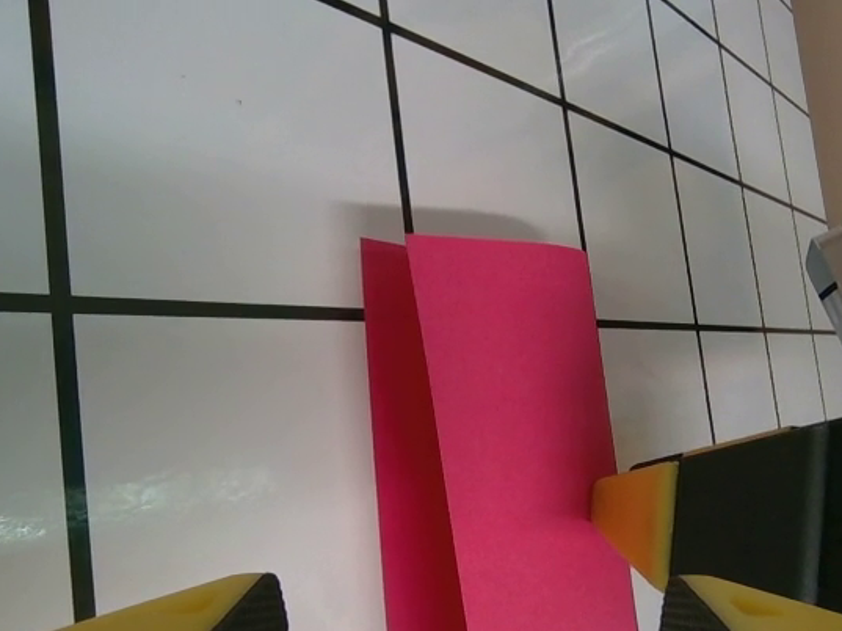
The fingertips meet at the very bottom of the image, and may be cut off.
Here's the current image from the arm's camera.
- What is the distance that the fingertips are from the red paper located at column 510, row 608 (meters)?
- roughly 0.114 m
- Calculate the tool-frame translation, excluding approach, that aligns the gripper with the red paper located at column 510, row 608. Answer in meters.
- right: 0.013 m / down: 0.083 m
